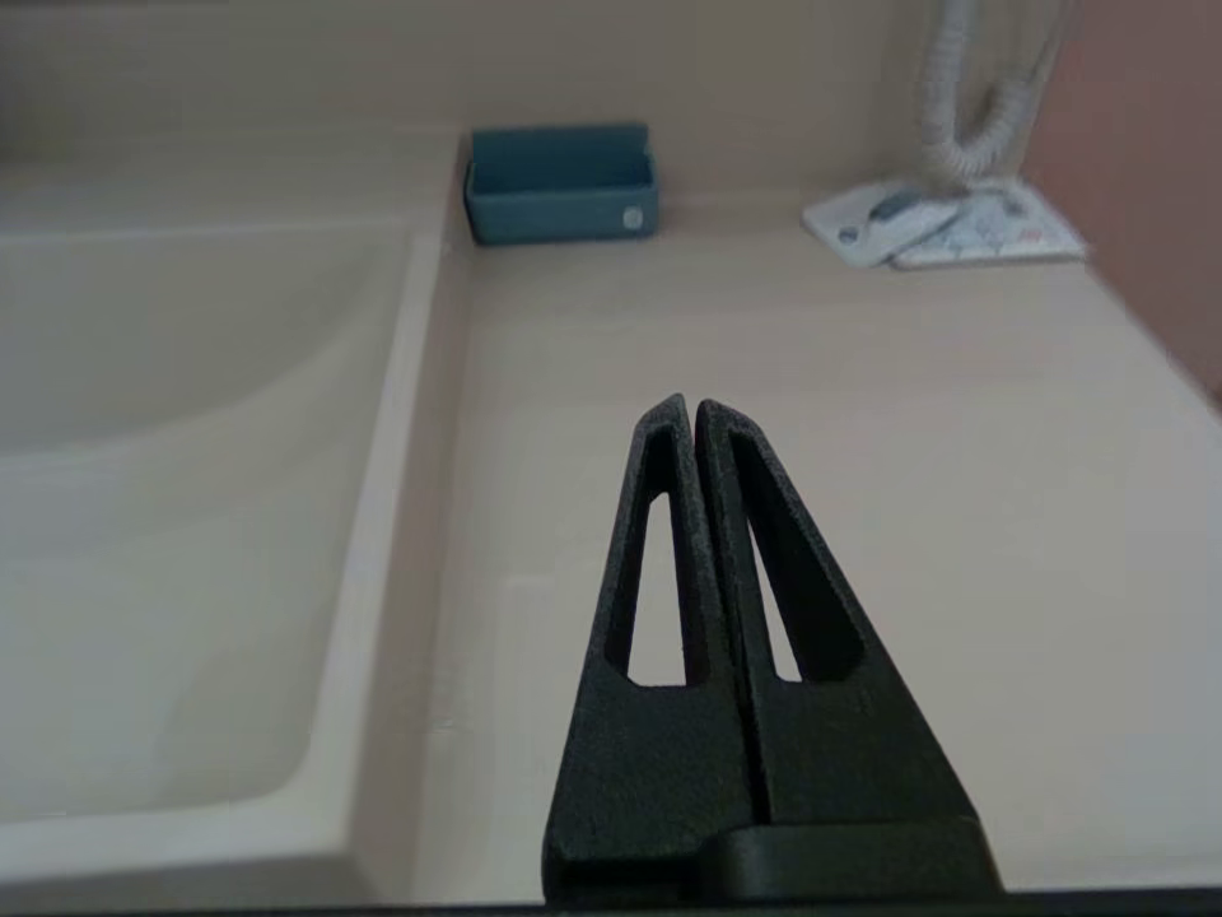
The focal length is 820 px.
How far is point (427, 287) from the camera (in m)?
0.39
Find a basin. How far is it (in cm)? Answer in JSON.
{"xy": [75, 510], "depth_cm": 43.1}
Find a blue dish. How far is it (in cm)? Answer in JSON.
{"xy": [561, 185], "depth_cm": 52.6}
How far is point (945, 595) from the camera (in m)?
0.34
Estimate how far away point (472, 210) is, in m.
0.49
